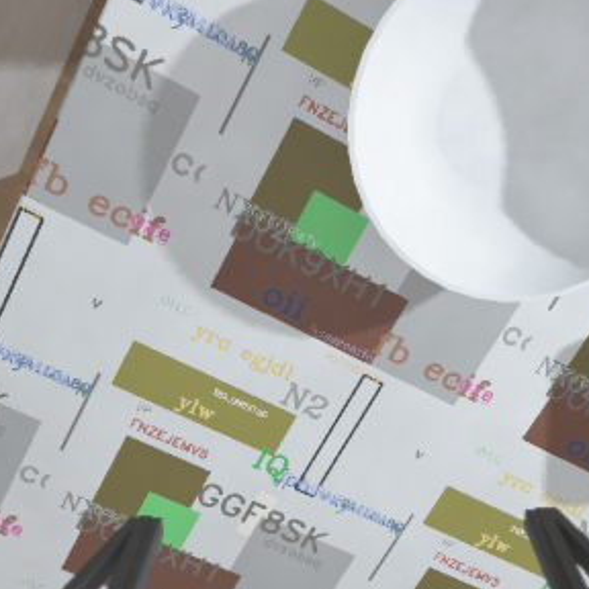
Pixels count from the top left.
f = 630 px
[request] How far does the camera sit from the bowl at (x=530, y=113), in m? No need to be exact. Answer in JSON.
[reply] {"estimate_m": 0.32}
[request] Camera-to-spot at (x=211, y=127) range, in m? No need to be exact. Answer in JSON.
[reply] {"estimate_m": 0.33}
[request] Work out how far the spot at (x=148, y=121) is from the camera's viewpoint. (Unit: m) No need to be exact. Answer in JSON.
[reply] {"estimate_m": 0.33}
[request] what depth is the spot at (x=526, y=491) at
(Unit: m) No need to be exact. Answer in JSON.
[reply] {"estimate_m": 0.40}
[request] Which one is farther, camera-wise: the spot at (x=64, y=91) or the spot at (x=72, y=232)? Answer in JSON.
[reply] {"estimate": "spot at (x=64, y=91)"}
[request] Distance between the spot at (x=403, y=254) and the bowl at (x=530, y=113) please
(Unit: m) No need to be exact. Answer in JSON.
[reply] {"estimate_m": 0.11}
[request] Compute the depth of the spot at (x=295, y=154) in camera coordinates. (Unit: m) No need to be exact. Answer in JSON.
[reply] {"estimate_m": 0.33}
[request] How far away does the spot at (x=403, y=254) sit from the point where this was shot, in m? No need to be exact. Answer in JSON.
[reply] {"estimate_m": 0.30}
